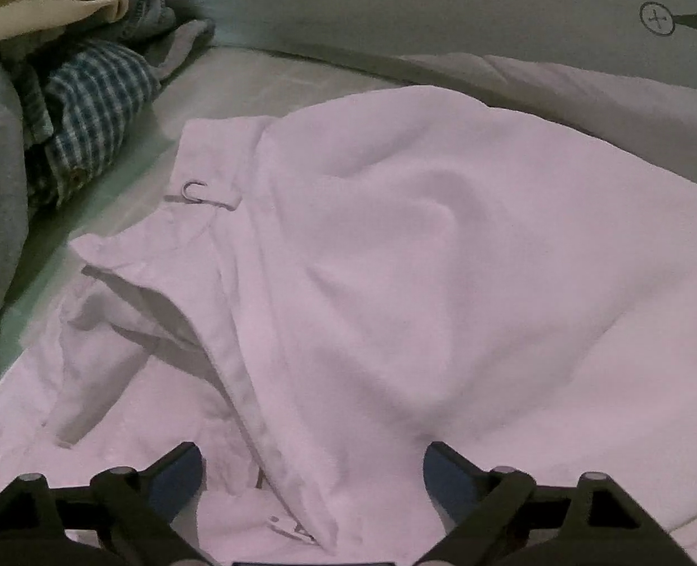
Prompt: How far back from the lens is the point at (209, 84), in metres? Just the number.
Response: 0.314

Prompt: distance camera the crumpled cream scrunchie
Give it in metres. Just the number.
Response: no crumpled cream scrunchie in view

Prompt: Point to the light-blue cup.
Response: no light-blue cup in this image

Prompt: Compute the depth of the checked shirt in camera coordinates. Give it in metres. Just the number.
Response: 0.192

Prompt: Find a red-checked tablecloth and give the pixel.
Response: not in the image

